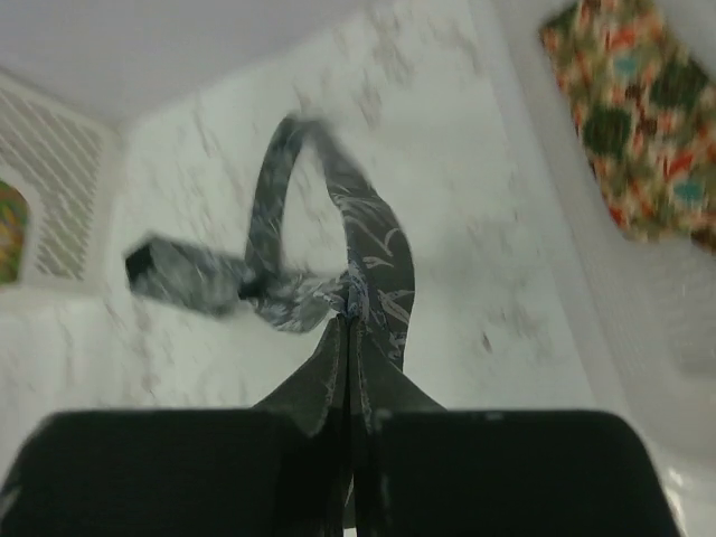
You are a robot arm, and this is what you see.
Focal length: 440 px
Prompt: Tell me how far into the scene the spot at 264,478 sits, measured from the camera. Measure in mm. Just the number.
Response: 31

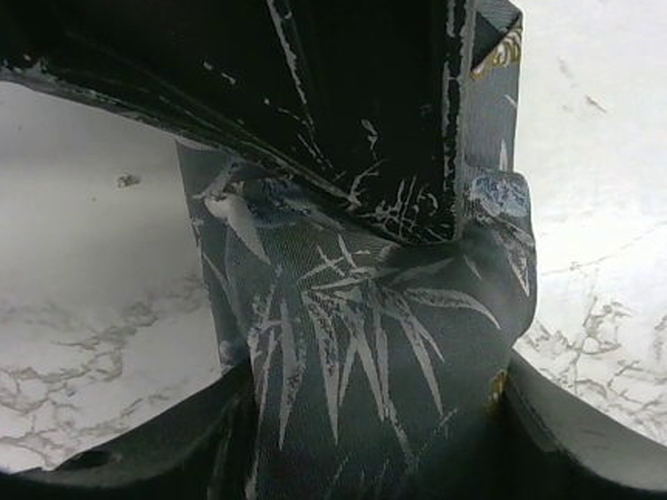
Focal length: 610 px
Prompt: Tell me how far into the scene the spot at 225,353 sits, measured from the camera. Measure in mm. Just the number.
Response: 137

